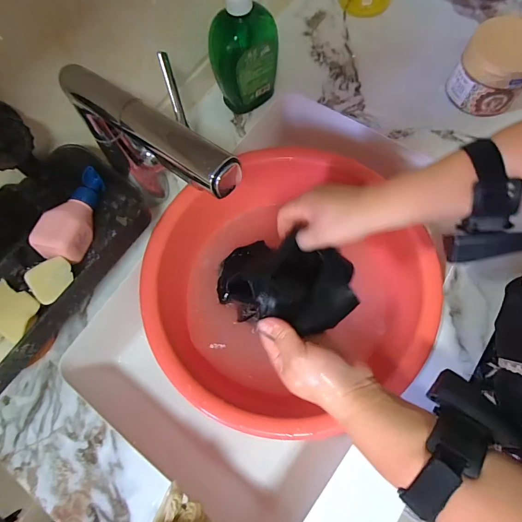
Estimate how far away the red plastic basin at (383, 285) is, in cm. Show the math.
Opposite edges: (139, 296), (443, 296)
True size ≈ 40.6 cm
Size in pixels = 443 - 139 = 304 px
Focal length ≈ 340 px
Depth = focal length × true size / size in pixels = 340 × 40.6 / 304 = 45.4 cm
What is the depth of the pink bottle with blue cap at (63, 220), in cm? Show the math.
Opposite edges: (104, 183), (37, 253)
True size ≈ 10.6 cm
Size in pixels = √((104 - 37)² + (253 - 183)²) = 97 px
Depth = focal length × true size / size in pixels = 340 × 10.6 / 97 = 37.2 cm
